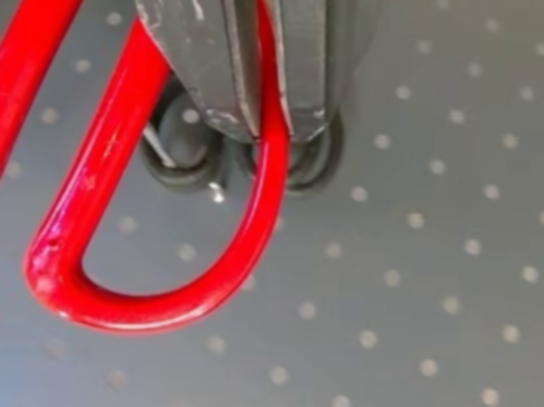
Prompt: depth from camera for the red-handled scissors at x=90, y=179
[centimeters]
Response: around 10.4 centimetres

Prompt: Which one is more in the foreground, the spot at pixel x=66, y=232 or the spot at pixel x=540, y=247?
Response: the spot at pixel x=66, y=232

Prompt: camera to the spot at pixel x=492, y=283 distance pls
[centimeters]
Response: around 22.0 centimetres

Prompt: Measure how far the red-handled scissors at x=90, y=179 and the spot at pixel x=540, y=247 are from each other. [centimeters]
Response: around 18.1 centimetres

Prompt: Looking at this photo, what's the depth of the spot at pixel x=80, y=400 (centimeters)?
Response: around 20.8 centimetres

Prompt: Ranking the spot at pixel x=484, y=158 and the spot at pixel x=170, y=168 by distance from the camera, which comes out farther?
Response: the spot at pixel x=484, y=158

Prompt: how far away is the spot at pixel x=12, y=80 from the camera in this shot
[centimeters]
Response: around 10.2 centimetres

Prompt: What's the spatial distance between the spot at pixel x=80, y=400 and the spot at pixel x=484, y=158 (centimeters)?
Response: around 17.2 centimetres

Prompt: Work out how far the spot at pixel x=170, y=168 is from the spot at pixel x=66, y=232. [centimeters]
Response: around 9.1 centimetres

